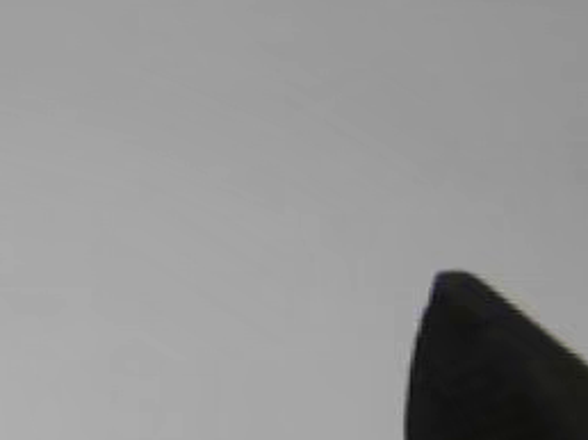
Q1. What's the range from the camera to the point at x=443, y=58?
A1. 42.1 centimeters

Q2. So how far away from us is the point at x=147, y=167 in this picture?
A2. 37.5 centimeters

Q3. The point at x=315, y=258 is how far from the camera?
A3. 36.3 centimeters

Q4. How far is the point at x=208, y=121 from me, looking through this camera?
A4. 39.0 centimeters

Q5. Please report the distance between the lens and the point at x=233, y=128.
A5. 38.9 centimeters

Q6. please estimate depth for the point at x=482, y=224
A6. 37.9 centimeters

Q7. distance camera the point at x=575, y=290
A7. 36.8 centimeters

